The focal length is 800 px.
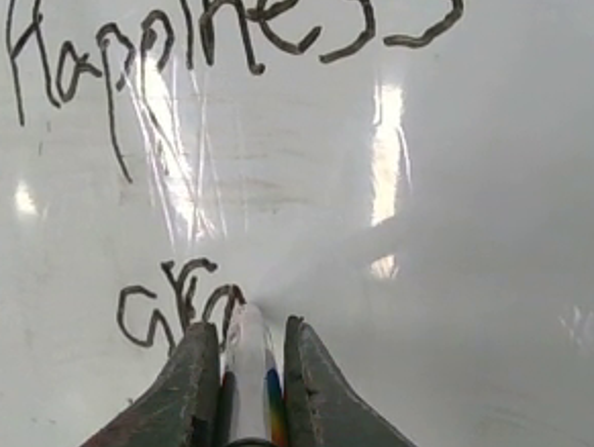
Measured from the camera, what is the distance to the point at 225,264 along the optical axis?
0.23 m

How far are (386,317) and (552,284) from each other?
4.3 cm

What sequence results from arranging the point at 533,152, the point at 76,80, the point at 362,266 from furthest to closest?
the point at 76,80 → the point at 362,266 → the point at 533,152

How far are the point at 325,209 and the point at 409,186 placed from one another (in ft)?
0.08

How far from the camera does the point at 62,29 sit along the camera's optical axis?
0.23 m

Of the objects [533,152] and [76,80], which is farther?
[76,80]

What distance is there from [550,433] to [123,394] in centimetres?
13.2

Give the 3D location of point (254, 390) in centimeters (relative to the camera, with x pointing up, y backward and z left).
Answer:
(-2.5, -11.7, 0.6)

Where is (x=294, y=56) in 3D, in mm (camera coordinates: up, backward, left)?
(42, -200, 1)

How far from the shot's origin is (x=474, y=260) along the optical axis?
192 mm

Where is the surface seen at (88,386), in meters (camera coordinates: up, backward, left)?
(-0.054, -0.261, 0.068)

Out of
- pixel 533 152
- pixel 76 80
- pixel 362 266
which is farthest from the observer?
pixel 76 80

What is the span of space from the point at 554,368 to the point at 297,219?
0.07 meters

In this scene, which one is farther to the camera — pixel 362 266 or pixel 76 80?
pixel 76 80

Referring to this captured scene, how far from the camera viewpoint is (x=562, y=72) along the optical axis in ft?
0.57

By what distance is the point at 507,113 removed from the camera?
0.18m

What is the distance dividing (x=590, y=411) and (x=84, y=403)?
15.9 centimetres

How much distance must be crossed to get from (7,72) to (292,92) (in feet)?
0.32

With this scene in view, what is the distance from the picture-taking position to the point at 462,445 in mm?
205

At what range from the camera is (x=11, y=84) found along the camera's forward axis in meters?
0.24

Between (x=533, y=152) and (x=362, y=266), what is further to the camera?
(x=362, y=266)

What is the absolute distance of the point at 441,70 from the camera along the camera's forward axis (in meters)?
0.18

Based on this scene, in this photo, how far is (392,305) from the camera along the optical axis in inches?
8.07
